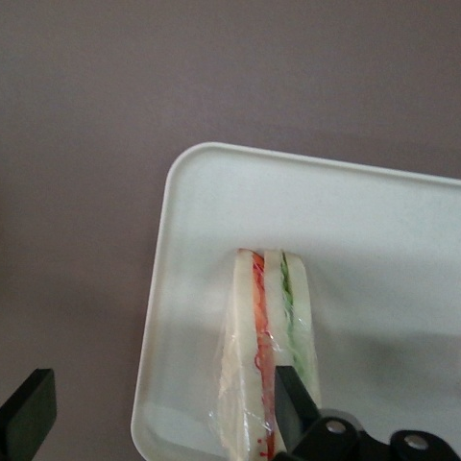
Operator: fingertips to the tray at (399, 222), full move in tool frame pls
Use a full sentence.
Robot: The TCP reaches the tray at (399, 222) after a tool-frame translation of 6.1 in to the right, 1.8 in up and 3.8 in forward.
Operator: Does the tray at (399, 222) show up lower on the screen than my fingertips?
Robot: No.
